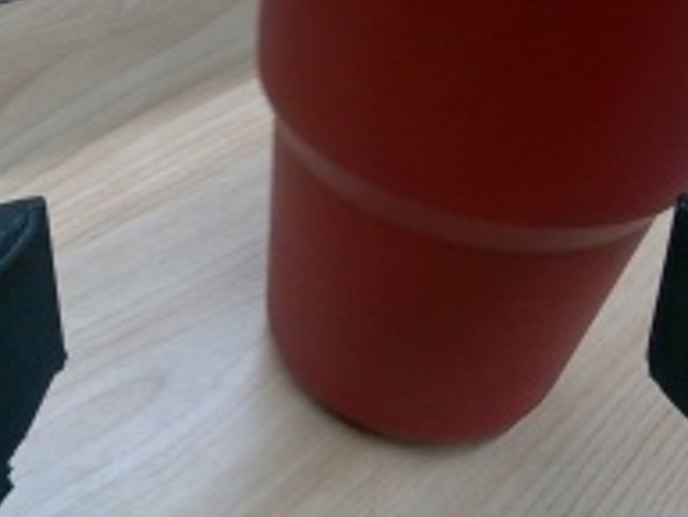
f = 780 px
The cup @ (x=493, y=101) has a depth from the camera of four inches.
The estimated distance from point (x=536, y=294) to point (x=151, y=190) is five inches.
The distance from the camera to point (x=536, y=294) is five inches.
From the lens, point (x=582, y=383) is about eight inches away.
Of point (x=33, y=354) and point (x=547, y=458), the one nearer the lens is point (x=33, y=354).
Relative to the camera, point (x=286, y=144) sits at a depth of five inches.
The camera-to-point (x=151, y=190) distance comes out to nine inches.
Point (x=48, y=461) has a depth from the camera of six inches.
